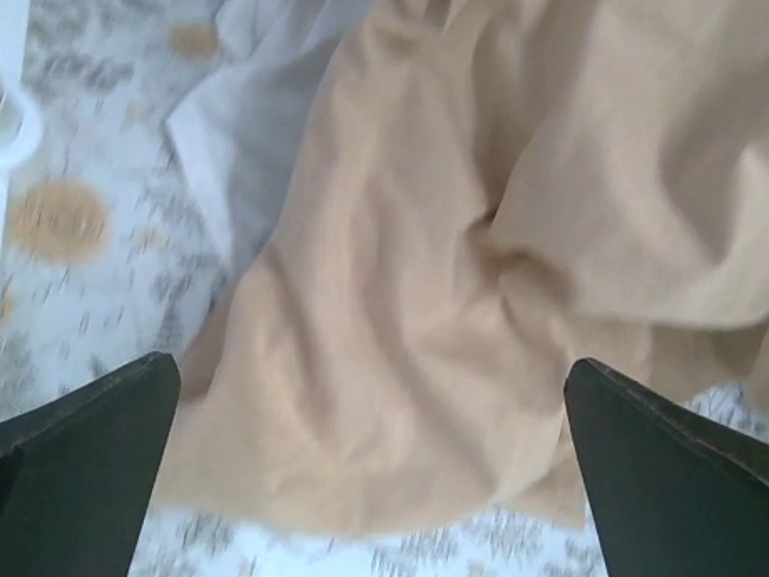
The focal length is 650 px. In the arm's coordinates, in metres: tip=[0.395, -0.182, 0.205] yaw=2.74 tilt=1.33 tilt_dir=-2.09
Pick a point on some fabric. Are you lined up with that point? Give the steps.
Fabric: pixel (607, 129)
Spot straight below the gripper: (220, 469)
Error right in the image ≈ 0.115 m
Error up in the image ≈ 0.121 m
Image right, in the arm's axes = (cos(yaw), sin(yaw)) = (cos(2.74), sin(2.74)) = (-0.920, 0.391)
Image up, in the arm's axes = (-sin(yaw), cos(yaw)) = (-0.391, -0.920)
Move = error right * image right + error up * image up = 0.115 * (-0.920, 0.391) + 0.121 * (-0.391, -0.920) = (-0.153, -0.066) m
Target = tip + move = (0.395, -0.182) + (-0.153, -0.066) = (0.242, -0.248) m
Length of the move = sqrt((-0.153)^2 + (-0.066)^2) = 0.167 m
Lined up (within 0.02 m)? 0.167 >= 0.02, so no
